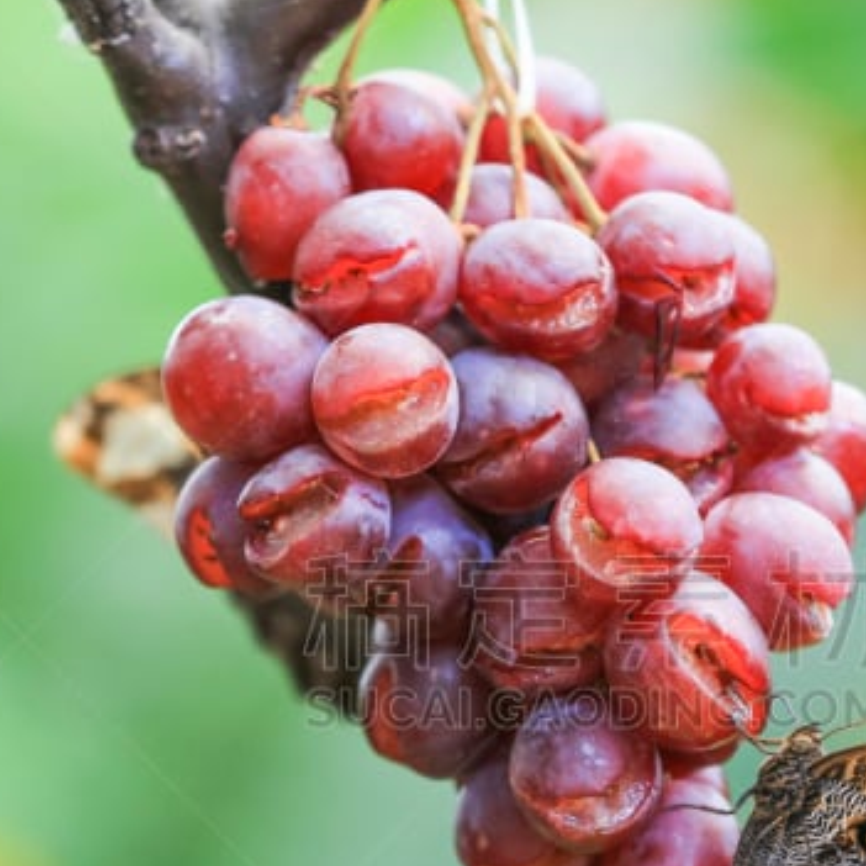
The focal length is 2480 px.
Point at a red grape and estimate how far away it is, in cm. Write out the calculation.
Position in the image: (689, 667)
Endpoints: (655, 600), (731, 738)
Size in pixels = sqrt((731 - 655)^2 + (738 - 600)^2) = 158 px
Real size ≈ 2.4 cm
Depth = focal length * real size / size in pixels = 2480 * 2.4 / 158 = 37.7 cm
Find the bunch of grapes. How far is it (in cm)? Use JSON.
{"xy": [526, 467], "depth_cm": 37.6}
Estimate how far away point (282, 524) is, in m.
0.374
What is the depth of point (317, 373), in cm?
37.0
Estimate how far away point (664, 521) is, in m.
0.361
